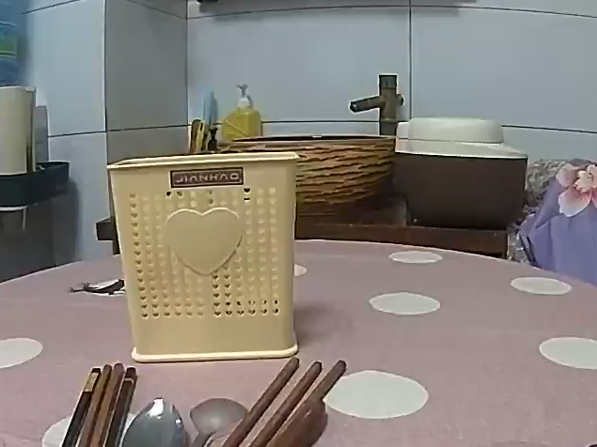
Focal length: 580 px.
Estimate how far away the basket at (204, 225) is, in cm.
44.0
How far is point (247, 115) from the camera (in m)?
1.395
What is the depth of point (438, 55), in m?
1.330
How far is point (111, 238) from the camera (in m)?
1.099
